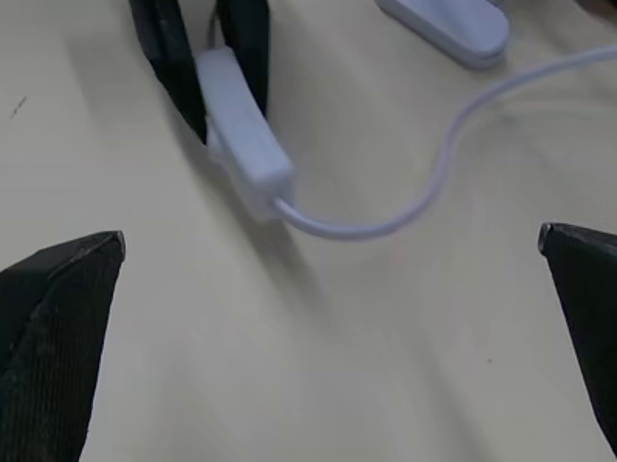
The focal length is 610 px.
For this image, determine the depth of point 239,458. (in inches) That's 7.3 inches.
What depth does the camera see point 458,143 at? (in inches) 10.2 inches from the camera.
Depth estimate for point 169,185, please. (in inches) 8.9 inches from the camera.
